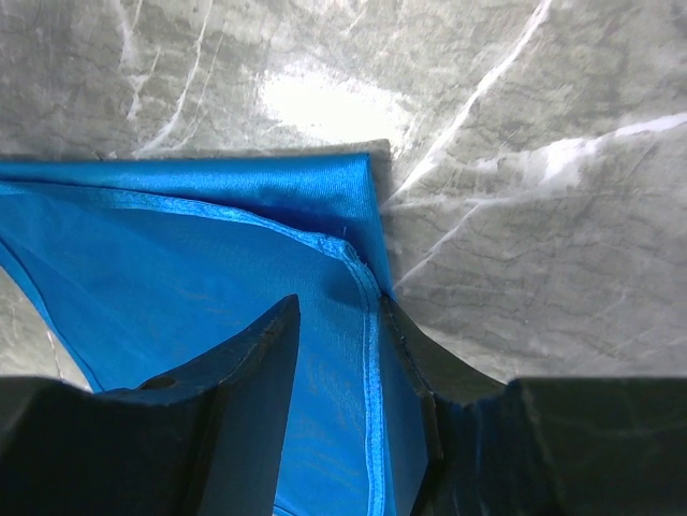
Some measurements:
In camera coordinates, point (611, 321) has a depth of 12.2 centimeters.
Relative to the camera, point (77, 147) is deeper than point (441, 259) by 4.5 centimeters.
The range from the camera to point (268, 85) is 12.8 centimeters.
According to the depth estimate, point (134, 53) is 14.2 centimeters from the camera.
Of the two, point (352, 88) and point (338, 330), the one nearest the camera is point (352, 88).
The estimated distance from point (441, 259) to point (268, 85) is 7.6 centimeters.
